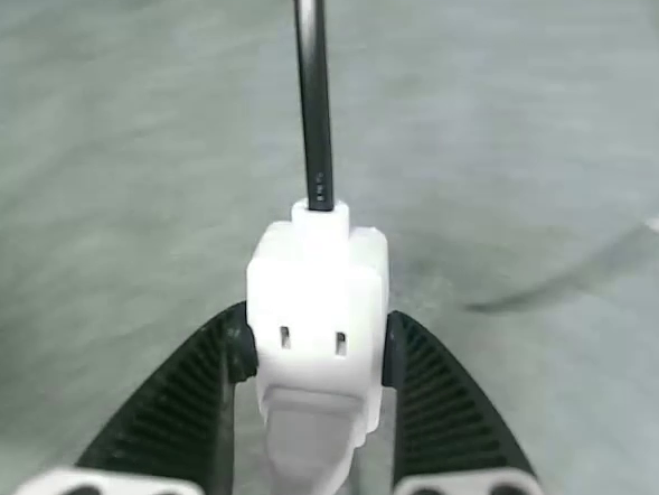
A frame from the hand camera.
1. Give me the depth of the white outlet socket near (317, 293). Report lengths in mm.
117
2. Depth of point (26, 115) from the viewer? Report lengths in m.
0.207
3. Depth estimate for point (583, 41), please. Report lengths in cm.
23.7
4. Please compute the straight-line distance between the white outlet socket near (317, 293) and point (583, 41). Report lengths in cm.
20.3
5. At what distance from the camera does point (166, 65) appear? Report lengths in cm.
20.9
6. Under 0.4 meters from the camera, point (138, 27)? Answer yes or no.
yes
